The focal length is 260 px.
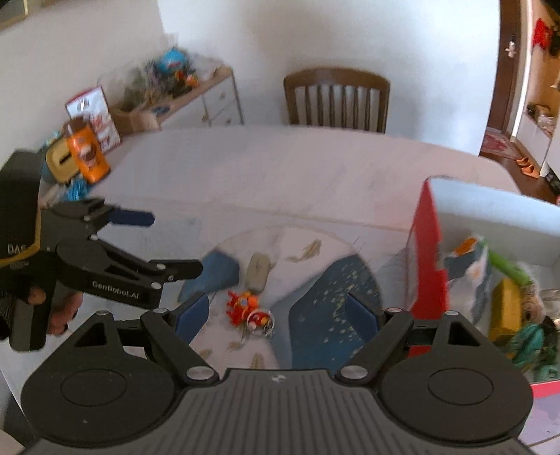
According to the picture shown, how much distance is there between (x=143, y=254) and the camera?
0.371m

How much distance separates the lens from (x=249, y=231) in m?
0.374

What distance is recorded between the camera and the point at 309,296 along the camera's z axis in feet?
0.952

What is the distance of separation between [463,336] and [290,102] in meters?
1.149

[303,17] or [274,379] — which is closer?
[274,379]

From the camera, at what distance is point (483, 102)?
0.821m

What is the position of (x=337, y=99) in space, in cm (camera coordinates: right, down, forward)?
(26.4, -58.7, 102.0)

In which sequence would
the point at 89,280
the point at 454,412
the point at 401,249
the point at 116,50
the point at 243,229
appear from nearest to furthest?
the point at 454,412, the point at 89,280, the point at 401,249, the point at 243,229, the point at 116,50

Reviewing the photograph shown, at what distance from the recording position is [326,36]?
891mm

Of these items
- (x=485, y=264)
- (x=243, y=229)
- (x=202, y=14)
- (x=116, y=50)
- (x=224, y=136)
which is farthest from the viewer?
(x=202, y=14)

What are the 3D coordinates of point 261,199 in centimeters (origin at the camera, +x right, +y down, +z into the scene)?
(-2.6, -5.5, 42.0)

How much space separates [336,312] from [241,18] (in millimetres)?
1273

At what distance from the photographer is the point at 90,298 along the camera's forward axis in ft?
1.058

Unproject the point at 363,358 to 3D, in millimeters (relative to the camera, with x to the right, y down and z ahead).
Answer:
(23, 34, 62)

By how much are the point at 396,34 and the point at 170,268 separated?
119.8 cm

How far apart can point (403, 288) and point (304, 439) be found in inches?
11.07

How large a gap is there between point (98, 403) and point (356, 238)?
33.6 cm

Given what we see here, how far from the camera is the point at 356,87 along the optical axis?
0.927 m

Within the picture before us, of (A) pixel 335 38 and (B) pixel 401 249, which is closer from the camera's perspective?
(B) pixel 401 249

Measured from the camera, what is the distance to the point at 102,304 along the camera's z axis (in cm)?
31.3

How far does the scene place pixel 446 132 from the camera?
101.7 cm

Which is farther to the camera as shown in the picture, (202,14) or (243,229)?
(202,14)

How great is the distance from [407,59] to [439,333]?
1.221 m
